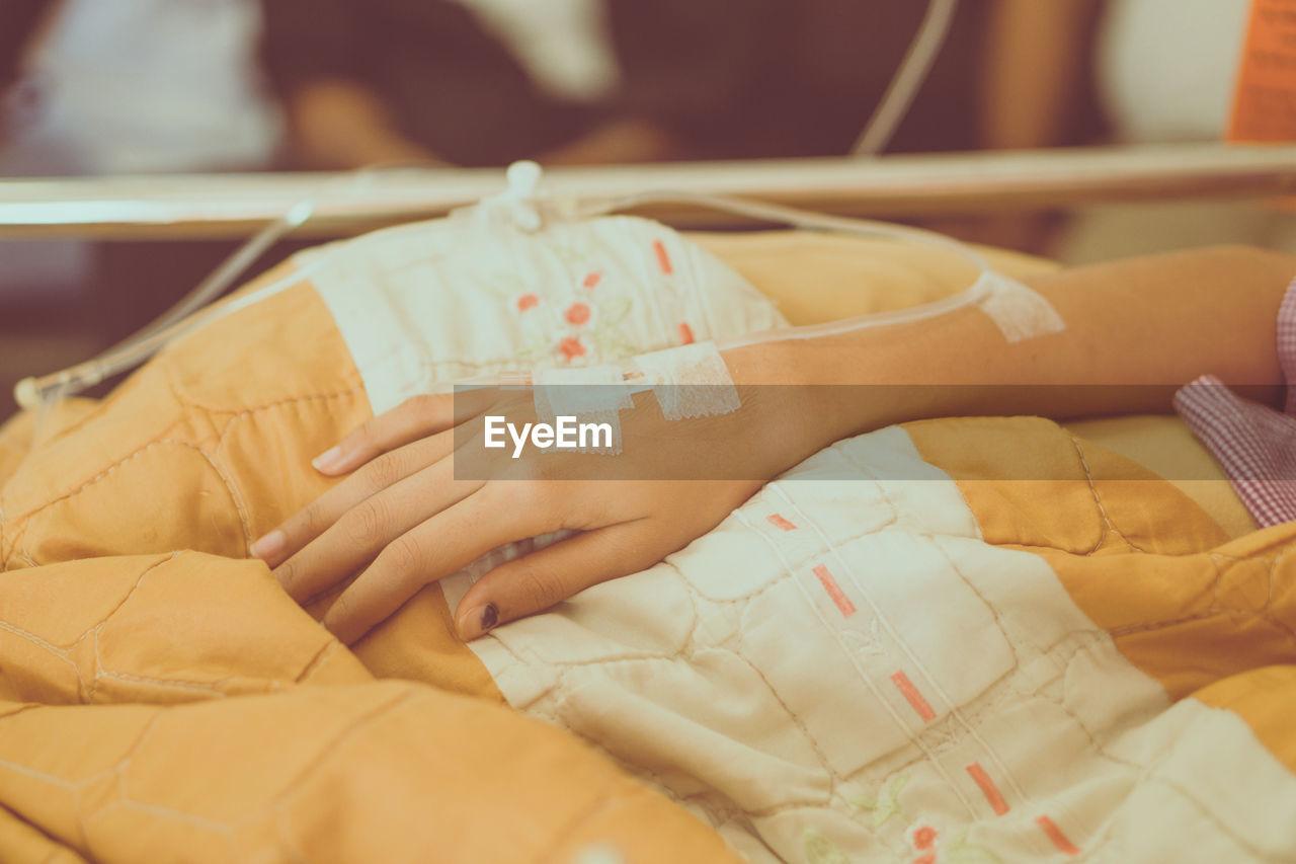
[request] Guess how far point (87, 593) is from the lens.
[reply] Looks like 25.3 centimetres.
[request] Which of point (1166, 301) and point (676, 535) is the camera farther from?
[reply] It's point (1166, 301).
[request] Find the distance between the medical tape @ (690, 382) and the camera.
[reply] The depth is 30.1 centimetres.
